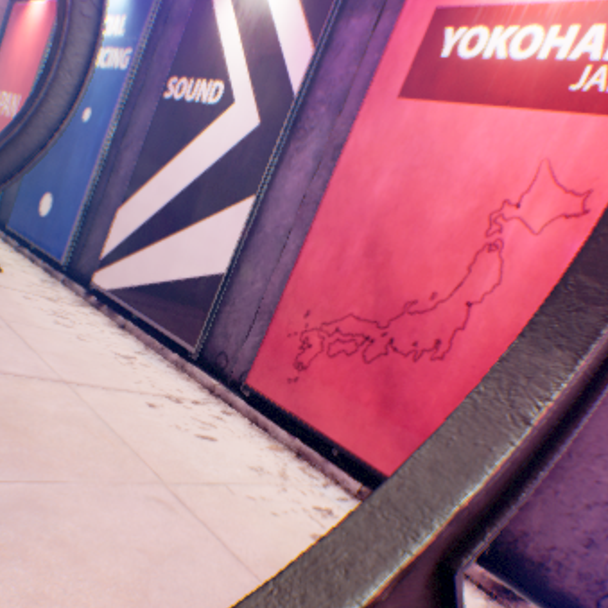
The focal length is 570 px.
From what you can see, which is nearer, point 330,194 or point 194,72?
point 330,194

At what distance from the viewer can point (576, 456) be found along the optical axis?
12.9 ft

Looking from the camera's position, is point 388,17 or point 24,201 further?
point 24,201

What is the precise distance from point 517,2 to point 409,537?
4424 mm

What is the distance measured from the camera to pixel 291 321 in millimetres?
5519

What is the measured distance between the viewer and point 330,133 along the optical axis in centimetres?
599

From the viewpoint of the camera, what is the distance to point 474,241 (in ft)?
15.1

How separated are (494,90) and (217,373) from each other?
3.67 meters

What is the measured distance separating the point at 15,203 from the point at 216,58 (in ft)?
17.7

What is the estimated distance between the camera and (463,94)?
196 inches

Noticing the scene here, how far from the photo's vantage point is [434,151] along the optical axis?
5.00m

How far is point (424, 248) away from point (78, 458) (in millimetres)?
3113

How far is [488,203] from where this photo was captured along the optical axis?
4596 mm

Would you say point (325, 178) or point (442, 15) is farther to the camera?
point (325, 178)

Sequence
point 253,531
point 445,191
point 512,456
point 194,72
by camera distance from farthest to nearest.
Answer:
point 194,72
point 445,191
point 253,531
point 512,456

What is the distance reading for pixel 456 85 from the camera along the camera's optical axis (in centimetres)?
503

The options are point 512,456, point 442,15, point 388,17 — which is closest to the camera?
point 512,456

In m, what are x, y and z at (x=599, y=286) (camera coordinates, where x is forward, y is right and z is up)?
(2.59, 1.22, 0.06)

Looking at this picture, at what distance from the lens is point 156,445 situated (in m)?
3.90

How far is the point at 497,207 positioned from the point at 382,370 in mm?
1506

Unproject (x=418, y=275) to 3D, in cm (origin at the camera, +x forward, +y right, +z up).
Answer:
(481, 89, 21)

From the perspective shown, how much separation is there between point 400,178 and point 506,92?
98 cm

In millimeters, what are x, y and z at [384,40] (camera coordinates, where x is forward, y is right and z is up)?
(5821, 721, 2479)
